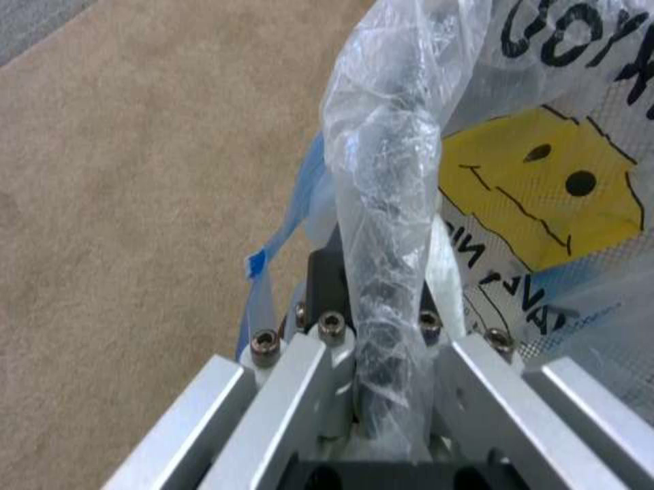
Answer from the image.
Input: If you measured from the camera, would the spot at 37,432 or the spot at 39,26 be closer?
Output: the spot at 37,432
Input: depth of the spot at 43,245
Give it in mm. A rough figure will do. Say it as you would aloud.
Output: four hundred forty-one millimetres
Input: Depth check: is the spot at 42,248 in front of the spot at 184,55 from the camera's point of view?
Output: yes
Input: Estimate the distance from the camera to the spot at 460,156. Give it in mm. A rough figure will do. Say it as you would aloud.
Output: two hundred one millimetres
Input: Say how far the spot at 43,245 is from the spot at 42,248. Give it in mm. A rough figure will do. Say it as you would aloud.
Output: four millimetres
